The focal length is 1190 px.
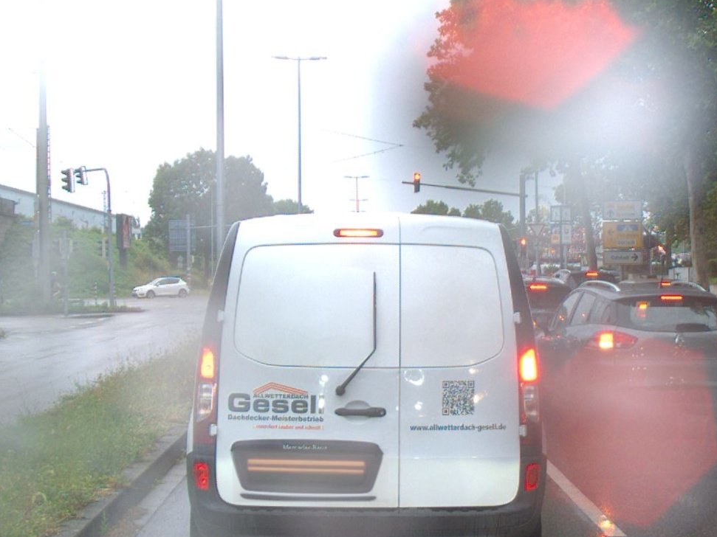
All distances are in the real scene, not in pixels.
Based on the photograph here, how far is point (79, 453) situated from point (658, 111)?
91.3ft

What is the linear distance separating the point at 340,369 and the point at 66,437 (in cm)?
373

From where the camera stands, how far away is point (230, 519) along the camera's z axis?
539 cm

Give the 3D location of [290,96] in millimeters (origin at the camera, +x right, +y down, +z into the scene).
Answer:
(-309, -749, 5456)

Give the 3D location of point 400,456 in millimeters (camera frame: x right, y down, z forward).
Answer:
(191, 819, 5420)

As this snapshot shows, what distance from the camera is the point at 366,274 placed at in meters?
5.48

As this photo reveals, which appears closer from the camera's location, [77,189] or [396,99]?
[396,99]

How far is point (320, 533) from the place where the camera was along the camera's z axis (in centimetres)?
536

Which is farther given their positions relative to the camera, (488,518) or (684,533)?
(684,533)

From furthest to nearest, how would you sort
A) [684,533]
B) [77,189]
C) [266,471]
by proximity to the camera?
1. [77,189]
2. [684,533]
3. [266,471]

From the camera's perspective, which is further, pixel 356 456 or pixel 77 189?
pixel 77 189

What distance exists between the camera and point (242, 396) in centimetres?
550

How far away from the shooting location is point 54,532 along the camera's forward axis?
20.3 ft

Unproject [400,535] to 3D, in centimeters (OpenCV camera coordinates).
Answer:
(19, 115, 540)

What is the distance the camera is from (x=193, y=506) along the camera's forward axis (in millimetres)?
5411

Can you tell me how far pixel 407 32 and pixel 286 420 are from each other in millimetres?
1782

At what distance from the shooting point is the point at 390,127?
18.1ft

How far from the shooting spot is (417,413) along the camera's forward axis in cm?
546

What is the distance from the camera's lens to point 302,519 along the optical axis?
542cm

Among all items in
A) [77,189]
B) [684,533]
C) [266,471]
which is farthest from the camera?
[77,189]

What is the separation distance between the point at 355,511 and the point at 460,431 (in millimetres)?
591

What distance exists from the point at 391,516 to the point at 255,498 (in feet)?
2.07

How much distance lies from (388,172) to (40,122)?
49.6 metres
